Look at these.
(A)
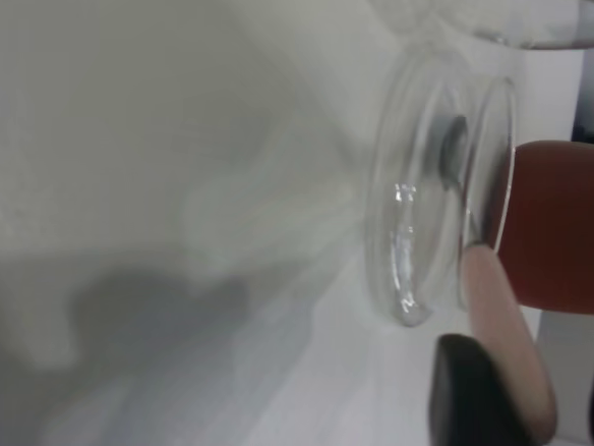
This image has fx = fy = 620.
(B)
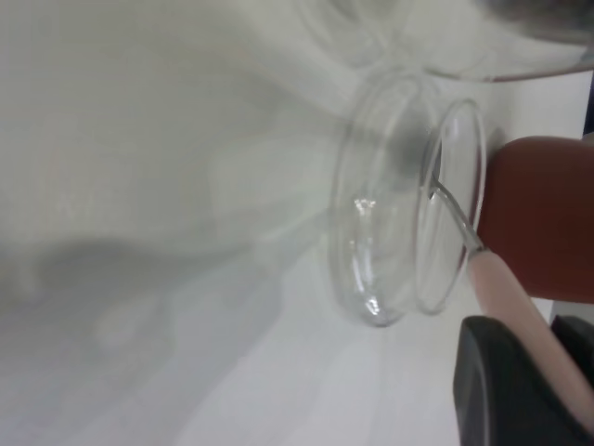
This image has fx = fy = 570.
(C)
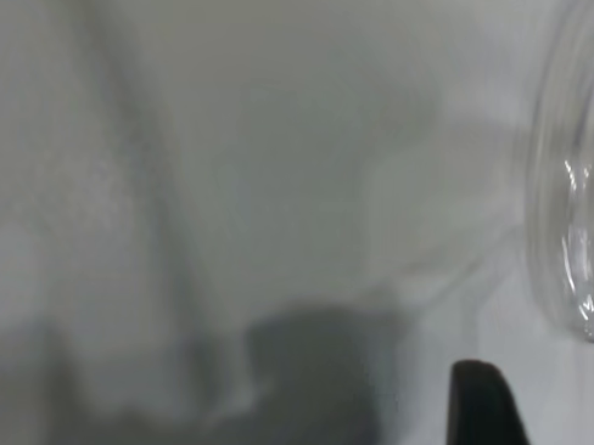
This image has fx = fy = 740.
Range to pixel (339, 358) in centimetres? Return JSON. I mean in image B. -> {"result_cm": 20.1}
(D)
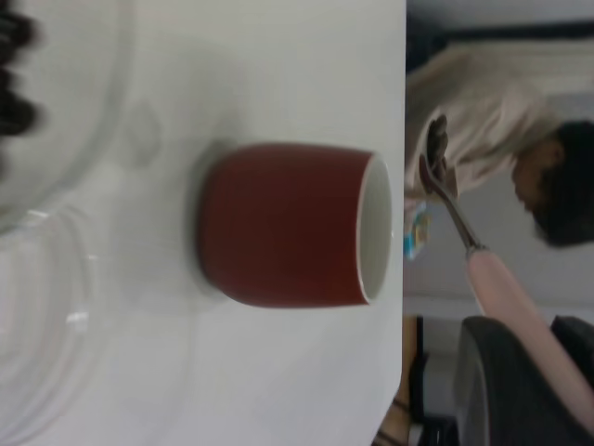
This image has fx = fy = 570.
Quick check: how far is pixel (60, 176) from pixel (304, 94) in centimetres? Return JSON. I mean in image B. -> {"result_cm": 7.5}
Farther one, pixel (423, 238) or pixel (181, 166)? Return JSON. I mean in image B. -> {"result": "pixel (423, 238)"}
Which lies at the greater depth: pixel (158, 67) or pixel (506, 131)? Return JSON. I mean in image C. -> {"result": "pixel (506, 131)"}
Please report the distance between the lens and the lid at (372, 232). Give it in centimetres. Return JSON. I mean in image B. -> {"result_cm": 20.4}
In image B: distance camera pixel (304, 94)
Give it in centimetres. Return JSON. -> {"result_cm": 15.0}
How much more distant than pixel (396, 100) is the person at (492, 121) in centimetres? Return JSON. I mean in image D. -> {"result_cm": 44.1}
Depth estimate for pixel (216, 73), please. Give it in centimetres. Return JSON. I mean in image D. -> {"result_cm": 31.5}
